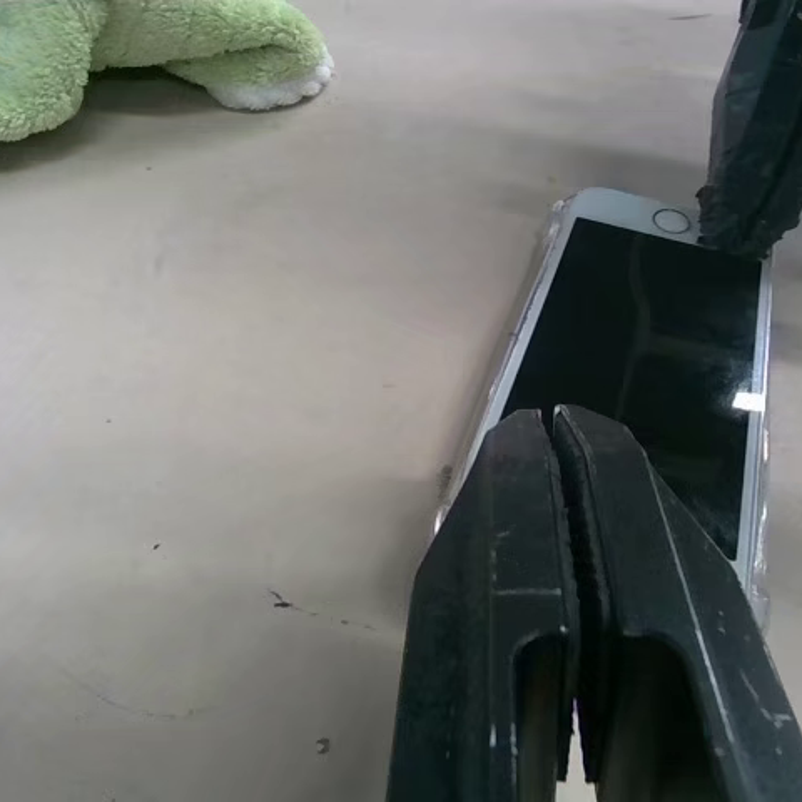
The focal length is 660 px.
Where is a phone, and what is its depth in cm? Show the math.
Location: (644, 324)
Edges: (501, 351), (765, 414)
Size in pixels = sqrt((765 - 501)^2 + (414 - 351)^2) = 271 px
True size: about 6.2 cm
Depth = focal length * true size / size in pixels = 660 * 6.2 / 271 = 15.1 cm
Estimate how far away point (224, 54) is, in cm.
21.5
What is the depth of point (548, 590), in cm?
6.1
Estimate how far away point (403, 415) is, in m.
0.147
